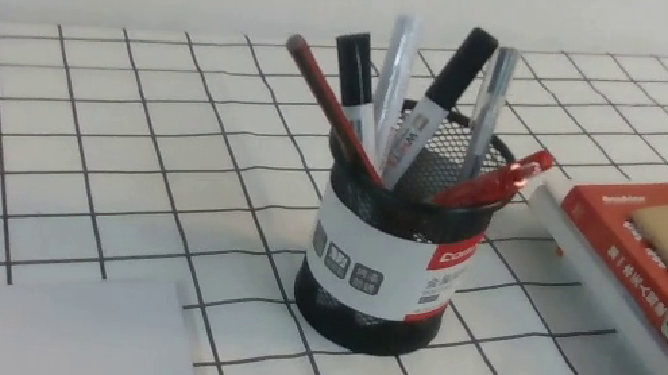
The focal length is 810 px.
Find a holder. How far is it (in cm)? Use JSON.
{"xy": [387, 255], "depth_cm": 37.5}
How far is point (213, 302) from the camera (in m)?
0.431
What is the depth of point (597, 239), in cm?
45.5
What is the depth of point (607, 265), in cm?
44.8
